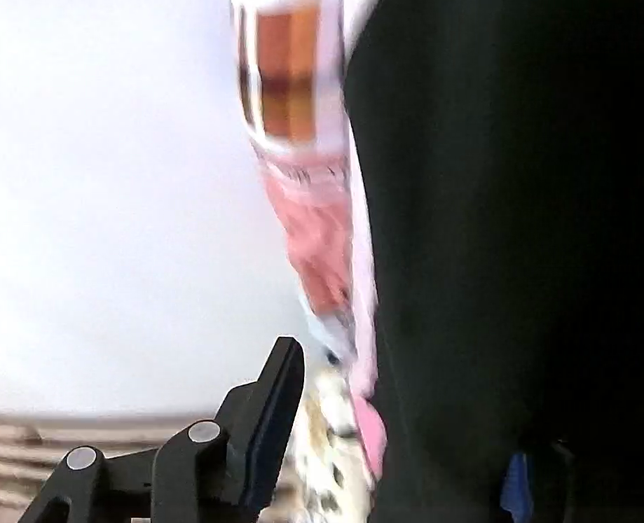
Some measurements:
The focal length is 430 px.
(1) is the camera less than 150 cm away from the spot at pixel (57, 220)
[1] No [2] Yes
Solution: [2]
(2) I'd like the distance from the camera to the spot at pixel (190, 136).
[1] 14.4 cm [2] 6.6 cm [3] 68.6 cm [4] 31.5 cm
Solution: [3]
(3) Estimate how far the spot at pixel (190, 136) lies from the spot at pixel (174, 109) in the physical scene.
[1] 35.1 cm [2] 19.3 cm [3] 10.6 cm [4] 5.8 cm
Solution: [4]
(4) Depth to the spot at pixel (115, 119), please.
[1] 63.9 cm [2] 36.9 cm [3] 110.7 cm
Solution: [1]
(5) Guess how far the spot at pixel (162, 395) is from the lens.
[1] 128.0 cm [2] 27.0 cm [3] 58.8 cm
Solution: [1]
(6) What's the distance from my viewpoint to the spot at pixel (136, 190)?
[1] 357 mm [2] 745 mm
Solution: [2]
